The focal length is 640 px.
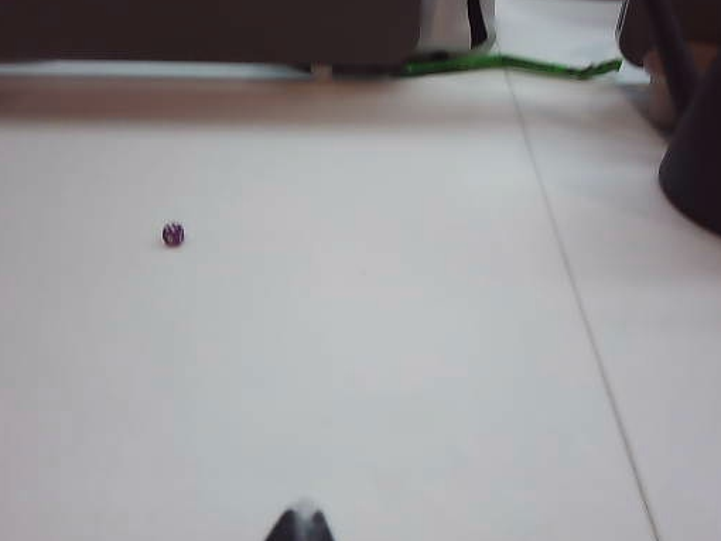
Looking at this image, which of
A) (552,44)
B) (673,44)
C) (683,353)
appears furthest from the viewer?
(552,44)

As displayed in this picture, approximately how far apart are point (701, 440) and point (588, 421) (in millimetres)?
58

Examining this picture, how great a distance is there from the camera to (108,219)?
50.1cm

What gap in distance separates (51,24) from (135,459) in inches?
19.90

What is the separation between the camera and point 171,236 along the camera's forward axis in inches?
18.73

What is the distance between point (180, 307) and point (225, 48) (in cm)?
35.1

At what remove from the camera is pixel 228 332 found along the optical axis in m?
0.407

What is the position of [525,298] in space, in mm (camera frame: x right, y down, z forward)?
(111, 19, 432)

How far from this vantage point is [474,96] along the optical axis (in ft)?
2.207

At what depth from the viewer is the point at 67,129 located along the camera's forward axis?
61.3cm

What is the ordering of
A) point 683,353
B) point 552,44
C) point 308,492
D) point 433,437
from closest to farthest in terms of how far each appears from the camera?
point 308,492
point 433,437
point 683,353
point 552,44

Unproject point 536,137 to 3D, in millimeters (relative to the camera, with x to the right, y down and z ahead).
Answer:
(165, -125, 603)

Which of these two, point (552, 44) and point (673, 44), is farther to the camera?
point (552, 44)

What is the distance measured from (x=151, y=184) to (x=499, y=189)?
0.957 ft

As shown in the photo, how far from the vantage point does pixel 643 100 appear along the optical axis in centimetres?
66.4

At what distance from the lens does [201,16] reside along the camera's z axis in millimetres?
643

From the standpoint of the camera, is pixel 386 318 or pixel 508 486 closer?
pixel 508 486

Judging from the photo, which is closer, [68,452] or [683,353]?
[68,452]

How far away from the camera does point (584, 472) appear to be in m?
0.331

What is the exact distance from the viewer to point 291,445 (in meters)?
0.343

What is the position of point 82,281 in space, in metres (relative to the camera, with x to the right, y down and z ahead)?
(-0.191, 0.008, 0.446)

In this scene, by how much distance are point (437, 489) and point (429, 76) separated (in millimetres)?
506

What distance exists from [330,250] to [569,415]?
0.203m
